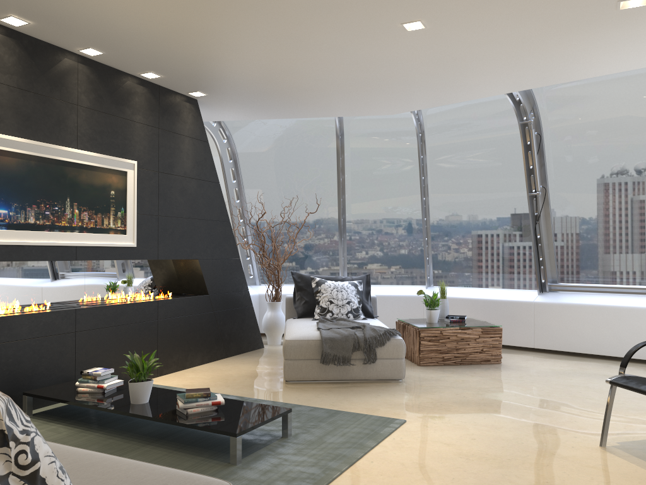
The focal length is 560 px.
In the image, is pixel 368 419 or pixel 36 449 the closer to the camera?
pixel 36 449

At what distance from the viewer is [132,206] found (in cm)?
523

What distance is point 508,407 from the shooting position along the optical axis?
14.5ft

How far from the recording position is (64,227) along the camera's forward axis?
4.57 meters

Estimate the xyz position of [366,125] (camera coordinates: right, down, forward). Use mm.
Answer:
(602, -1630, 7793)

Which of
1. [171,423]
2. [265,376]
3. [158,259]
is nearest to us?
[171,423]

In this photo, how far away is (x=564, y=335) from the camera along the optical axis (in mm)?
6694

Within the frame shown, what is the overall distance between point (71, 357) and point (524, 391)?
12.8ft

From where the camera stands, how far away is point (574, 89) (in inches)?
249

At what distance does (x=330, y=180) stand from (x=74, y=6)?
15.7 ft

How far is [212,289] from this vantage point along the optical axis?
249 inches

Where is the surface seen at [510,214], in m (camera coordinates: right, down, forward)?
(2.47, -0.37, 7.37)

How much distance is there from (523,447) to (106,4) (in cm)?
398

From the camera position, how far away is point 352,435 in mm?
3715

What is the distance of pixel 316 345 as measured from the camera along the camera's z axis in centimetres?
524

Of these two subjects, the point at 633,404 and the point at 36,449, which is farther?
the point at 633,404

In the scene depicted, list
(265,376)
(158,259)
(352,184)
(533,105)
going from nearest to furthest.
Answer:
(265,376)
(158,259)
(533,105)
(352,184)

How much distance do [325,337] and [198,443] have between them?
188cm

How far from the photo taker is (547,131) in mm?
6801

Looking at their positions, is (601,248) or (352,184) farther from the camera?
(352,184)

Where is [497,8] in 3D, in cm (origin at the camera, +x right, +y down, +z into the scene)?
(120, -161, 384)

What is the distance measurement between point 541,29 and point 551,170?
9.94 ft

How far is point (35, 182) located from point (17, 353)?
1.31m
